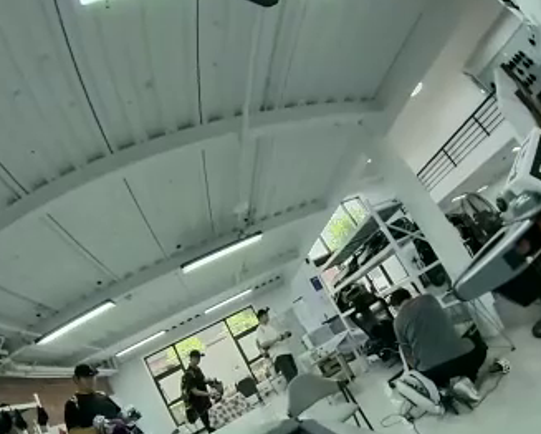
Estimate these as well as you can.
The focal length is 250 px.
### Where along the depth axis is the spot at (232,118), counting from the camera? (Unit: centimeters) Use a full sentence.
The spot at (232,118) is at a depth of 232.8 cm.

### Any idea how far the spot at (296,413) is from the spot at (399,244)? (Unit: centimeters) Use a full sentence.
From the spot at (296,413) to the spot at (399,244) it is 212.4 cm.

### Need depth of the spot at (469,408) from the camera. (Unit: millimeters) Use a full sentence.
The spot at (469,408) is at a depth of 1105 mm.

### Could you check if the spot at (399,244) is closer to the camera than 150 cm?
no

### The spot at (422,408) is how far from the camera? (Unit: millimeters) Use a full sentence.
Seen from the camera, the spot at (422,408) lies at a depth of 1410 mm.

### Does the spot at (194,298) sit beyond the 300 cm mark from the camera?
yes

